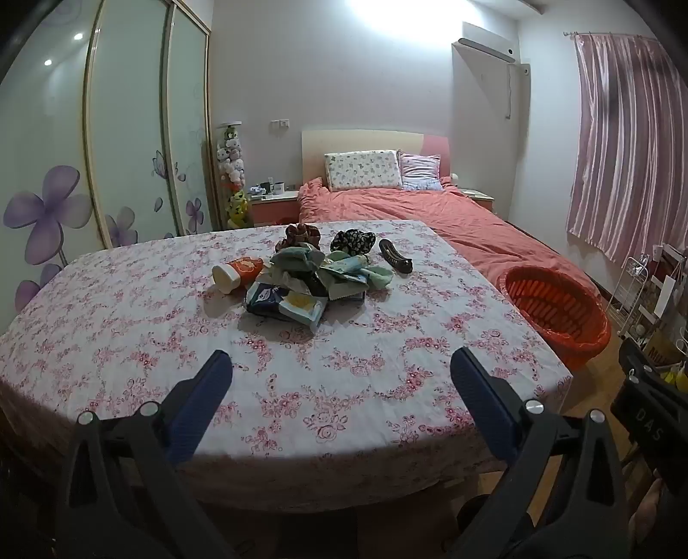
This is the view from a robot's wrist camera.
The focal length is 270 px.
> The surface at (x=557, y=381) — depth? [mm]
~229 millimetres.
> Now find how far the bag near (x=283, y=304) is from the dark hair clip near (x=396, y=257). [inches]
~9.6 inches.
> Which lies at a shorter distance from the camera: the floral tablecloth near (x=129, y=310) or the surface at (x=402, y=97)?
The floral tablecloth near (x=129, y=310).
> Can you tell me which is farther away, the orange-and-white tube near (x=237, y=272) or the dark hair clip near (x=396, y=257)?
The dark hair clip.
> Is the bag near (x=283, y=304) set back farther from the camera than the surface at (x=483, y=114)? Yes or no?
No.
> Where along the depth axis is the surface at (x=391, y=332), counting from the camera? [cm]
~32.5 centimetres.
